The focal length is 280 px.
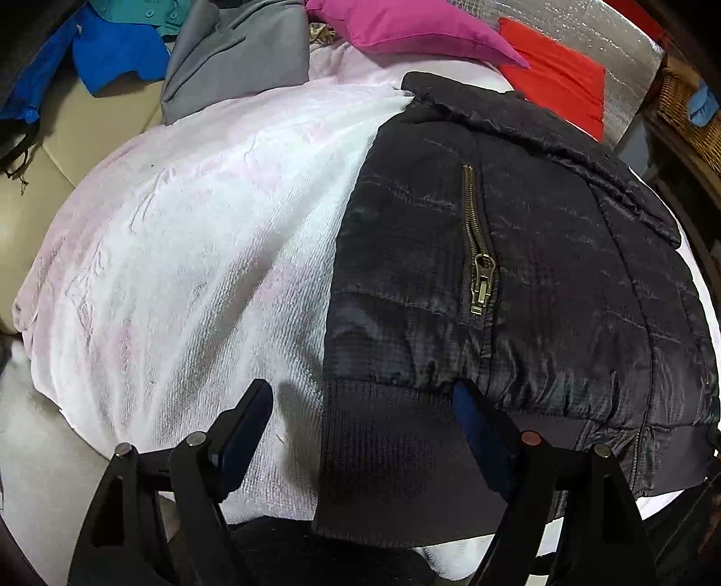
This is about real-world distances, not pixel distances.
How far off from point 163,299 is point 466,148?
256 mm

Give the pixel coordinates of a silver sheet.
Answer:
(608, 27)

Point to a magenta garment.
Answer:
(405, 27)

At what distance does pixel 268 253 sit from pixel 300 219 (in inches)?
1.34

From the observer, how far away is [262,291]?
15.3 centimetres

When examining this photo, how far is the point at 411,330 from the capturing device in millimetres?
114

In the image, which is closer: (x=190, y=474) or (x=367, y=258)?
(x=190, y=474)

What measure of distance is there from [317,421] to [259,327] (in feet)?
0.192

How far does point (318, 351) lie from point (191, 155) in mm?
270

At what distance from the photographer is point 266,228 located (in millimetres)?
176

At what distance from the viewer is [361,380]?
115 mm

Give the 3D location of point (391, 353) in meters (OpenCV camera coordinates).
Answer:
(0.012, 0.018, 0.110)

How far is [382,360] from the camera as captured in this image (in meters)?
0.110

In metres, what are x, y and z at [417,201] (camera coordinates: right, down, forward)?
(0.033, -0.063, 0.152)

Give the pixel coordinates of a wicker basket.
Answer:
[674, 99]

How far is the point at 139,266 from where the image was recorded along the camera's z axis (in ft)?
0.544

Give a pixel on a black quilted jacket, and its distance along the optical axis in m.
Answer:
(540,252), 0.142 m

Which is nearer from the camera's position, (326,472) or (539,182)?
(326,472)

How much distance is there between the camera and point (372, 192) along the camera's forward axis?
0.498ft

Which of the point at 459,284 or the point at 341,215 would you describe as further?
the point at 341,215

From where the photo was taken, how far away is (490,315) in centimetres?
11.9

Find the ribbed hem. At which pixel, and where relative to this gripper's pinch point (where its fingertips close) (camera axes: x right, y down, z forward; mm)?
(383, 442), offset (10, 20, -25)
